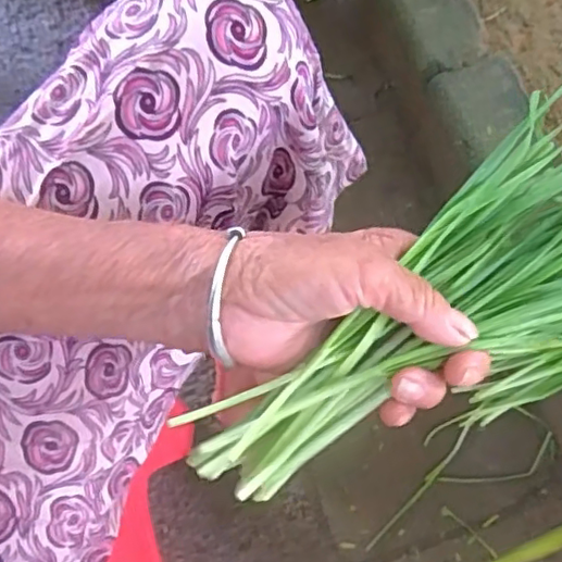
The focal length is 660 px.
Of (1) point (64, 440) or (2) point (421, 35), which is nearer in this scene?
(1) point (64, 440)

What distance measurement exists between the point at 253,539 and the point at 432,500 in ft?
0.61

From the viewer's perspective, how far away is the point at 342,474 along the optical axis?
0.69 metres

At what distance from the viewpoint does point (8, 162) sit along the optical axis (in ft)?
1.05

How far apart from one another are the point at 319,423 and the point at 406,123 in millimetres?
593

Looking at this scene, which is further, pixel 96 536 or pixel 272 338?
pixel 96 536

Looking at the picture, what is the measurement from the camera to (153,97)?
309 millimetres

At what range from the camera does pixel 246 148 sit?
337mm

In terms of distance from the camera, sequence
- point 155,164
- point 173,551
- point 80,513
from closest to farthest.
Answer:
point 155,164, point 80,513, point 173,551

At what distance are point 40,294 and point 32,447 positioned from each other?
3.77 inches

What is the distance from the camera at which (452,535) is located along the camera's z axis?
64.8 cm

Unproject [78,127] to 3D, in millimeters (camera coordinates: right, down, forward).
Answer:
(-92, -70, 313)

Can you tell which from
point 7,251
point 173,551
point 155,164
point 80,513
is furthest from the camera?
point 173,551

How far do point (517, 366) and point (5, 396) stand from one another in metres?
0.41

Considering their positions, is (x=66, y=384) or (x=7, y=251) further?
(x=66, y=384)

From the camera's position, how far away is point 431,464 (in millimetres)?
674

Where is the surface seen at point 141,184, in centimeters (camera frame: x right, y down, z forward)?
(-6.4, -4.5, 31.5)

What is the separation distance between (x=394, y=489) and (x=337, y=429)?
428mm

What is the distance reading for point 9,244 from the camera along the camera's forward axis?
0.28 meters

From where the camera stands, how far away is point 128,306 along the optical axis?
281 millimetres

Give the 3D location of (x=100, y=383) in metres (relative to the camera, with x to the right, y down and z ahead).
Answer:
(-0.092, 0.053, 0.351)

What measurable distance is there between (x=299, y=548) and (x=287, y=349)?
1.488 ft

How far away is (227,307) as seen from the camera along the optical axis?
268 mm
